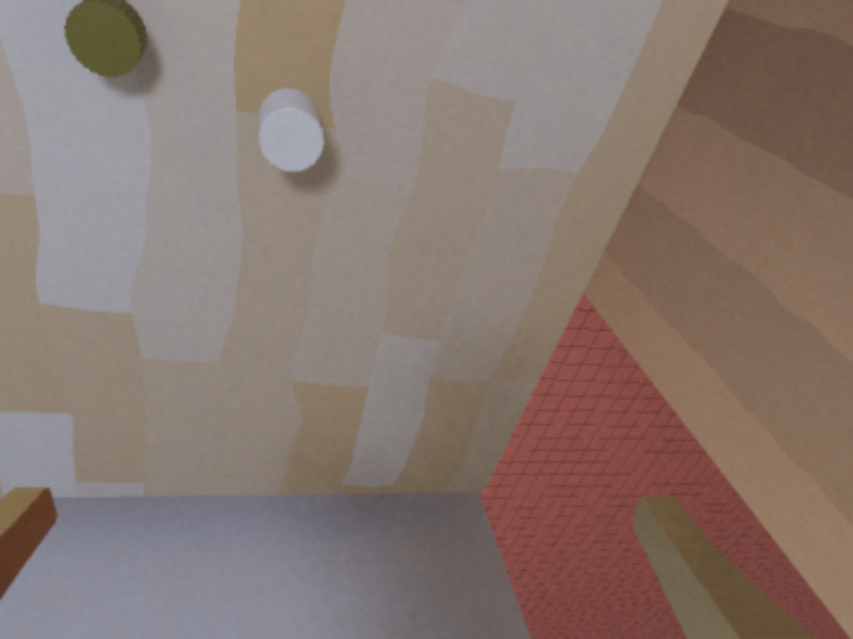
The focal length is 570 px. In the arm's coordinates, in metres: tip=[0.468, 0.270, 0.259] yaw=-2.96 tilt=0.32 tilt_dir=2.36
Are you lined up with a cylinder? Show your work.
Cylinder: pixel (290, 130)
Spot straight below the gripper: (294, 125)
Gap right in the image ≈ -0.001 m
Gap up in the image ≈ -0.002 m
Image right, in the arm's axes = (cos(yaw), sin(yaw)) = (cos(-2.96), sin(-2.96)) = (-0.984, -0.181)
Image up, in the arm's axes = (-sin(yaw), cos(yaw)) = (0.181, -0.984)
Move = gap right · image right + gap up · image up = -0.001 · (-0.984, -0.181) + (-0.002) · (0.181, -0.984) = (0.001, 0.002) m
Target = tip + move = (0.468, 0.270) + (0.001, 0.002) = (0.469, 0.272) m
Distance to move = √(0.001² + 0.002²) = 0.002 m
Lined up (within 0.02 m)? 0.002 < 0.02, so yes
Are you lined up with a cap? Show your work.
Cap: pixel (106, 34)
Spot straight below the gripper: (294, 125)
Gap right in the image ≈ -0.063 m
Gap up in the image ≈ 0.032 m
Image right, in the arm's axes = (cos(yaw), sin(yaw)) = (cos(-2.96), sin(-2.96)) = (-0.984, -0.181)
Image up, in the arm's axes = (-sin(yaw), cos(yaw)) = (0.181, -0.984)
Move = gap right · image right + gap up · image up = -0.063 · (-0.984, -0.181) + 0.032 · (0.181, -0.984) = (0.068, -0.020) m
Target = tip + move = (0.468, 0.270) + (0.068, -0.020) = (0.536, 0.250) m
Distance to move = √(0.068² + (-0.020)²) = 0.071 m
Lined up (within 0.02 m)? 0.071 ≥ 0.02, so no
